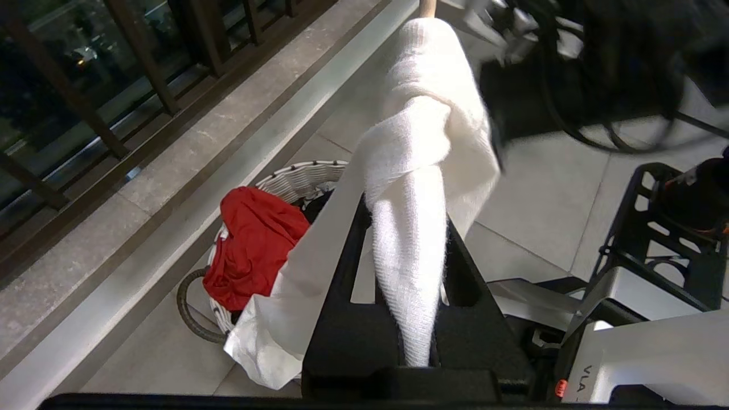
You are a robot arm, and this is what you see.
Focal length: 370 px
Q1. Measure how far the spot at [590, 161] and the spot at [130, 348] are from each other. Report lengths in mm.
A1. About 1394 mm.

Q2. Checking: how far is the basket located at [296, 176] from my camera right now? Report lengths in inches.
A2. It's roughly 28.5 in from the lens.

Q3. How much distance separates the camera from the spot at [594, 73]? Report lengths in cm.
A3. 27.1 cm.

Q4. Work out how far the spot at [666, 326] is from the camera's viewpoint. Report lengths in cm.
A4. Around 35.7 cm.

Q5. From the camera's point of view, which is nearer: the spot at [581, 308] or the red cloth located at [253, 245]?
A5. The spot at [581, 308] is closer to the camera.

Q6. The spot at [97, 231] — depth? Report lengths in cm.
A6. Depth: 67.7 cm.

